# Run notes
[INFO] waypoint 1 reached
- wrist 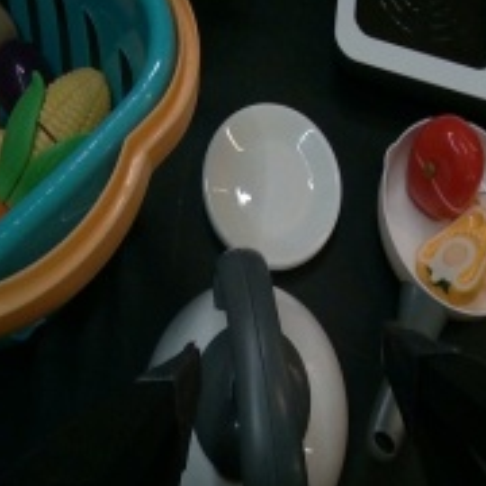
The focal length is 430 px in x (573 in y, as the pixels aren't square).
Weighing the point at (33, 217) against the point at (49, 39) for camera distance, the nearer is the point at (33, 217).
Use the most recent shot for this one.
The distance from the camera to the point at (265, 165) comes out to 31 centimetres.
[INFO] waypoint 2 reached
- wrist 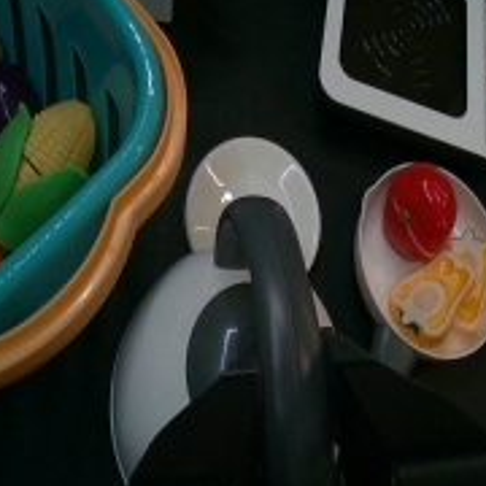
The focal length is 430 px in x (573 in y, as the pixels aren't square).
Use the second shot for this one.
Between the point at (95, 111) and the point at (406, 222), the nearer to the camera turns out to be the point at (95, 111).
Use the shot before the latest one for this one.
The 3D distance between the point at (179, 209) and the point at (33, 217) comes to 16 centimetres.
